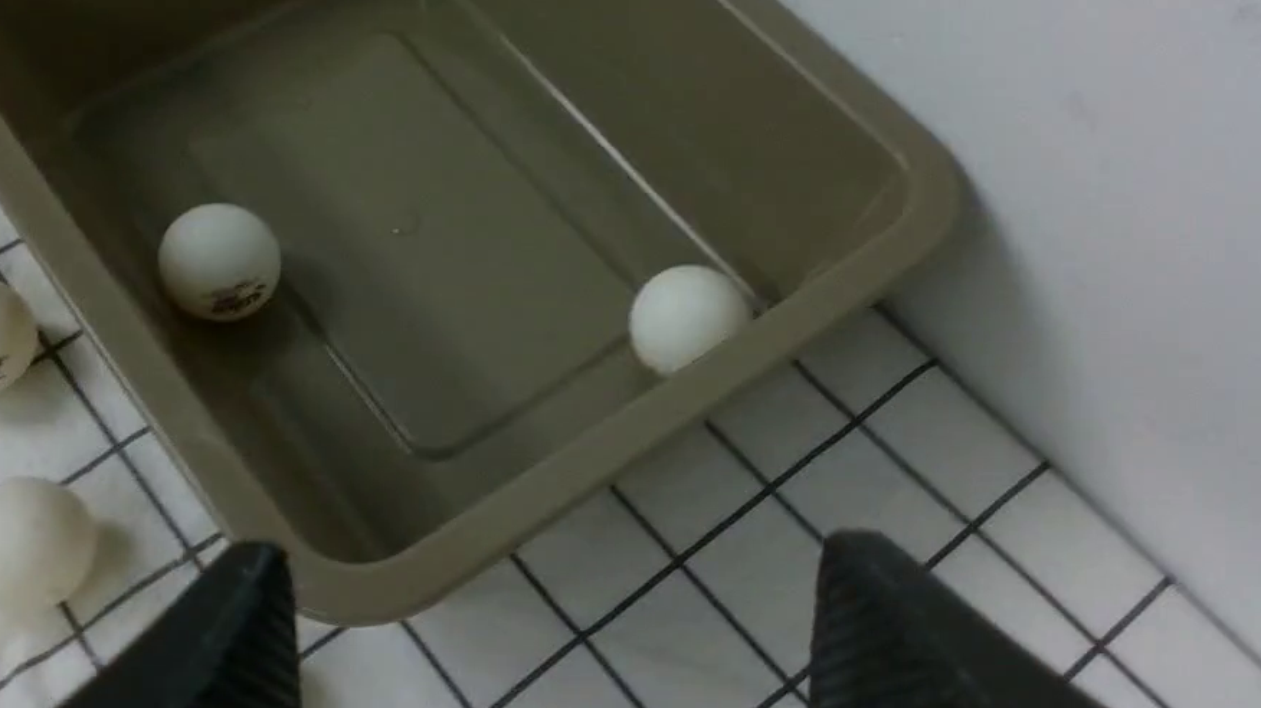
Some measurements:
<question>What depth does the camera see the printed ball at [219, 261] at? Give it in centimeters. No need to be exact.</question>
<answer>43</answer>
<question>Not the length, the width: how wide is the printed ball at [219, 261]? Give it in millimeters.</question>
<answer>40</answer>
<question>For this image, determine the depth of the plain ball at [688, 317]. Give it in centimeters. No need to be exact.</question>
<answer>41</answer>
